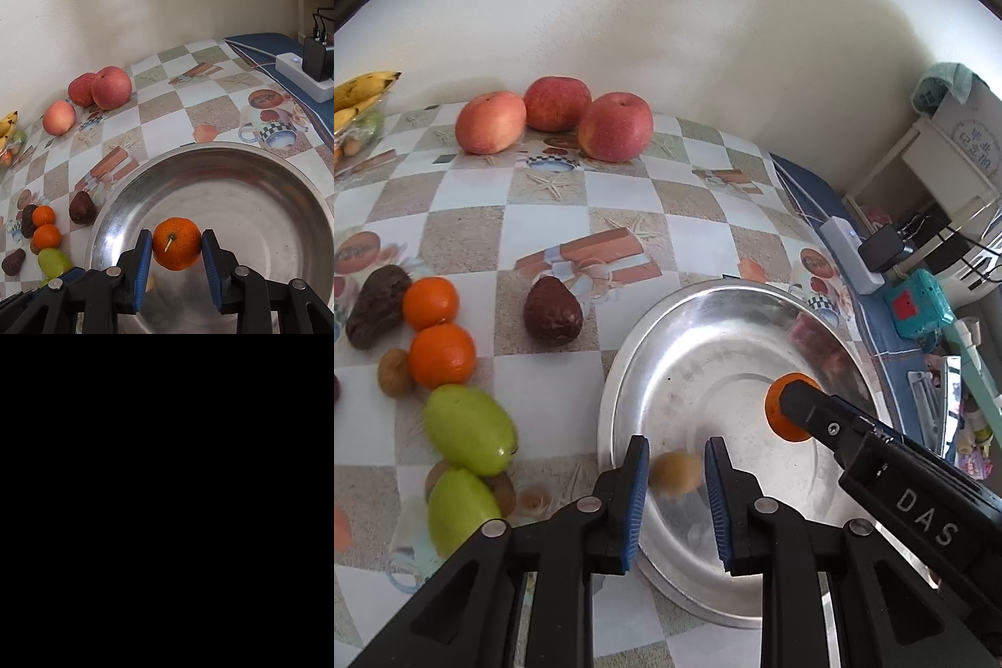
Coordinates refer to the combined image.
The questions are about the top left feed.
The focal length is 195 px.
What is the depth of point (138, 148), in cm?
25.5
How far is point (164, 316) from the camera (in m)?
0.158
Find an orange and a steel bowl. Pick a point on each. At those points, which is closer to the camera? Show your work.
Orange: at (176, 243), depth: about 12.2 cm
Steel bowl: at (270, 221), depth: about 17.4 cm
Depths: 12.2 < 17.4
Closer to the camera: orange
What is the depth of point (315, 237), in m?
0.138
